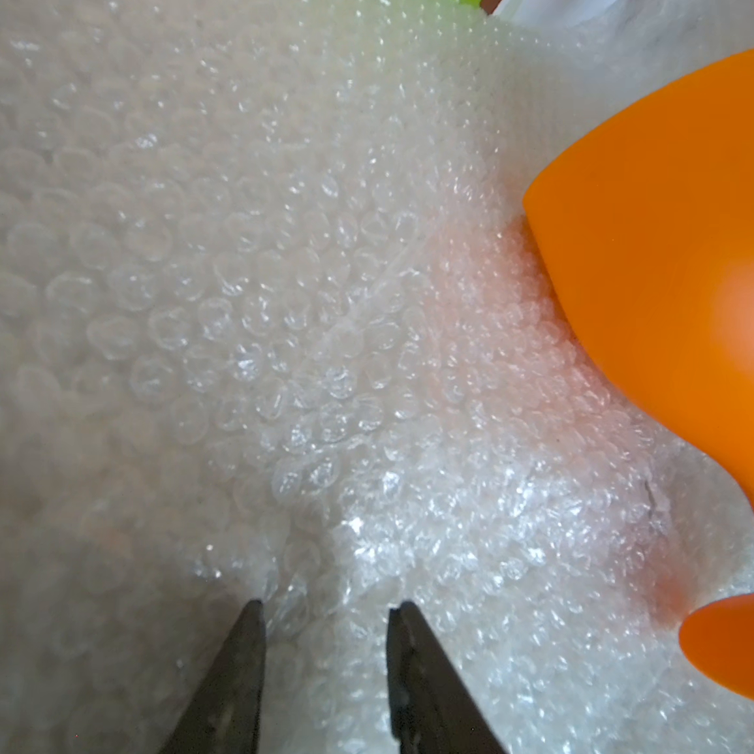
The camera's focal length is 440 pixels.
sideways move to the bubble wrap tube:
Left 23 mm.
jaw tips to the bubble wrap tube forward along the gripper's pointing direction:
40 mm.
